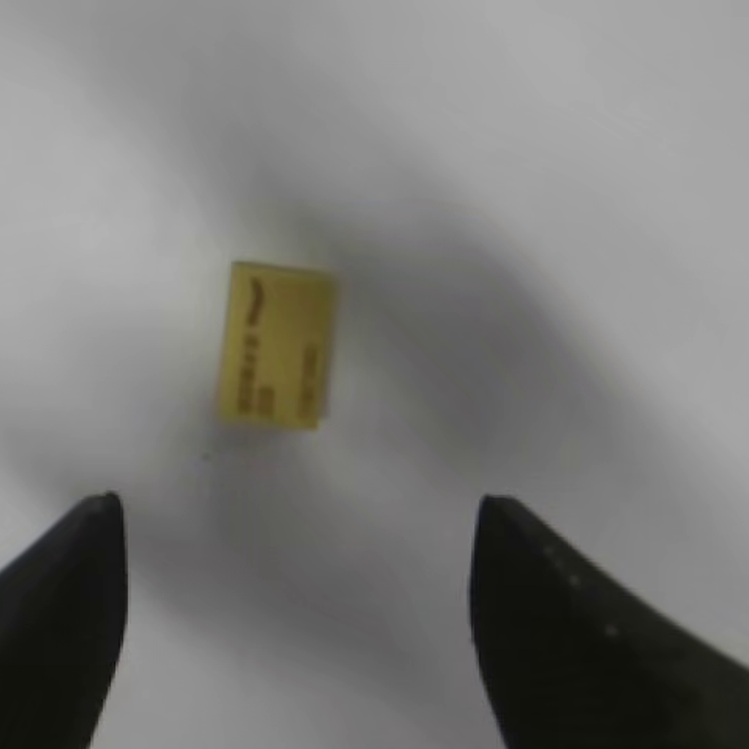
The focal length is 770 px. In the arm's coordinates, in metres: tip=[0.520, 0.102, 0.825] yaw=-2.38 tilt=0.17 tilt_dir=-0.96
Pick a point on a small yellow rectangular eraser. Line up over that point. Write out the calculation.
Small yellow rectangular eraser: pixel (283, 308)
Where the gripper would land: (287, 452)
Gap right in the picture ≈ -0.001 m
Gap up in the picture ≈ 0.033 m
Picture right, in the arm's axes = (cos(yaw), sin(yaw)) = (cos(-2.38), sin(-2.38)) = (-0.724, -0.690)
Picture up, in the arm's axes = (-sin(yaw), cos(yaw)) = (0.690, -0.724)
Move = gap right × picture right + gap up × picture up = -0.001 × (-0.724, -0.690) + 0.033 × (0.690, -0.724) = (0.023, -0.023) m
Goal = tip + move = (0.520, 0.102) + (0.023, -0.023) = (0.543, 0.079) m
Distance to move = √(0.023² + (-0.023)²) = 0.033 m
Lined up already (within 0.02 m)? 0.033 ≥ 0.02, so no
